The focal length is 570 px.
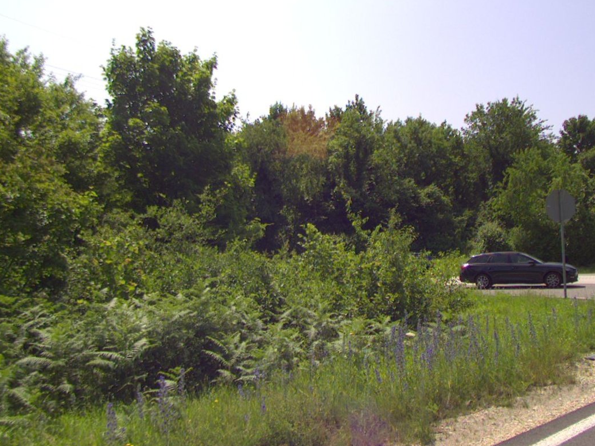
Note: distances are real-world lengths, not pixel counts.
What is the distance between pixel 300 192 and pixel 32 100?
102 feet

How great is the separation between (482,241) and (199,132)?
2803 centimetres

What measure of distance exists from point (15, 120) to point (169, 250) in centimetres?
538

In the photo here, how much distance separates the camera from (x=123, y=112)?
17.5m

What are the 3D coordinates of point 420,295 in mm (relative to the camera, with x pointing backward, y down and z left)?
(-12078, 1483, -2616)

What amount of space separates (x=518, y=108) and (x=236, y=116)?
4130 cm

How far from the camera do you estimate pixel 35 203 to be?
8105 mm

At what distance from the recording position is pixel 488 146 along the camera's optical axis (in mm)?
55830

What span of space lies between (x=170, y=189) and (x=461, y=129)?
159 ft

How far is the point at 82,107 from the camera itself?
18.4m

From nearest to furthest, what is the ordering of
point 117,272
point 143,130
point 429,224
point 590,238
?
point 117,272, point 143,130, point 590,238, point 429,224

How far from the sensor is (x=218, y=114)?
17.2 meters

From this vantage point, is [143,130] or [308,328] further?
[143,130]

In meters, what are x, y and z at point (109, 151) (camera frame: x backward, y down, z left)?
(-14.96, -1.82, 4.92)

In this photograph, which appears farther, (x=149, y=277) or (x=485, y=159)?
(x=485, y=159)

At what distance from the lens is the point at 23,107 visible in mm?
14112

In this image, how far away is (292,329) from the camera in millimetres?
9528

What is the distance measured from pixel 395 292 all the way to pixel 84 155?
977 centimetres

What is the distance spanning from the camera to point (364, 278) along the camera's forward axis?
10969 mm

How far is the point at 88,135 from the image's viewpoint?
51.2ft

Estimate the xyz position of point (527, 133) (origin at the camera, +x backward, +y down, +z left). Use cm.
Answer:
(-5175, -780, -2075)

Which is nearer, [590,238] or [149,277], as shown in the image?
[149,277]

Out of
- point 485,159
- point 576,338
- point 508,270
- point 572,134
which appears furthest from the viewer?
point 572,134
